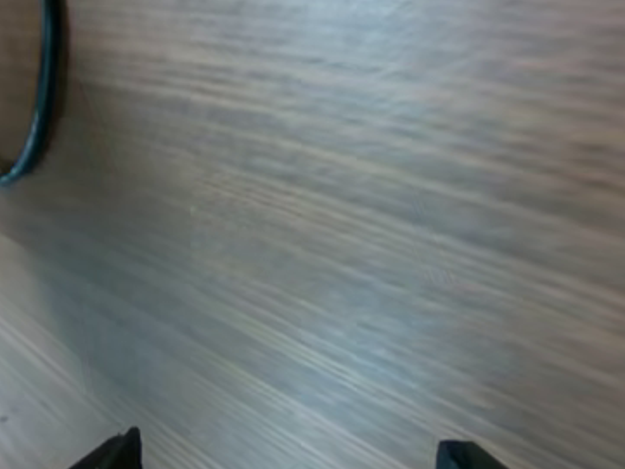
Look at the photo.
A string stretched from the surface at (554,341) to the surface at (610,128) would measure 42 millimeters.
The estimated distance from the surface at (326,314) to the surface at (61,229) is 131 millimeters.
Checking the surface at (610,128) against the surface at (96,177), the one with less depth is the surface at (610,128).
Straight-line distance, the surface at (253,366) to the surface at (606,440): 98 millimeters.
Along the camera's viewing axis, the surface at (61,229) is 223 millimeters out.
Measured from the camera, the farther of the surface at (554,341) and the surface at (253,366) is the surface at (253,366).
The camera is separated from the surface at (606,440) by 111 millimeters.
